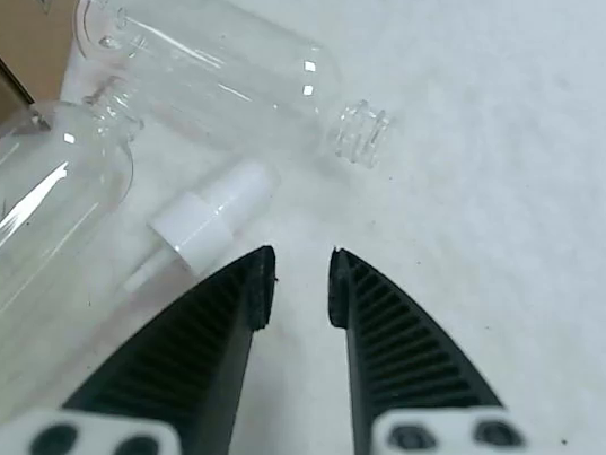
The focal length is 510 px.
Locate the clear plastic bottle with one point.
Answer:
(221, 60)

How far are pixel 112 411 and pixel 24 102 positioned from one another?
139 mm

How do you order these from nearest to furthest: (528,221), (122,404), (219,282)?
(122,404) → (219,282) → (528,221)

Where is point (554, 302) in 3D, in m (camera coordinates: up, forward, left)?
(-0.024, 0.163, -0.080)

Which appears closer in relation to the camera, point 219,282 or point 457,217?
point 219,282

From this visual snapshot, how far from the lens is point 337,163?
0.188 m

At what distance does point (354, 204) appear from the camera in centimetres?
18.0

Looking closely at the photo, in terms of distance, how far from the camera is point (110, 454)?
0.071m

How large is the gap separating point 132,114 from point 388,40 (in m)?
0.110

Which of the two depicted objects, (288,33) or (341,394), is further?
(288,33)

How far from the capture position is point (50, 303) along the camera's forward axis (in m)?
0.170

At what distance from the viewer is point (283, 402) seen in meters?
0.154

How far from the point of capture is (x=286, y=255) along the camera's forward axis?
17.3 cm

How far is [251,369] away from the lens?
0.158m

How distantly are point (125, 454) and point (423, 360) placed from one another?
0.174ft

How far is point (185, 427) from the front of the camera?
8.1 cm

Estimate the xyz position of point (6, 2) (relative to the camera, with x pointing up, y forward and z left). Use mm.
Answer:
(71, 161, 94)

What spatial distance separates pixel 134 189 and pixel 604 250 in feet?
0.539
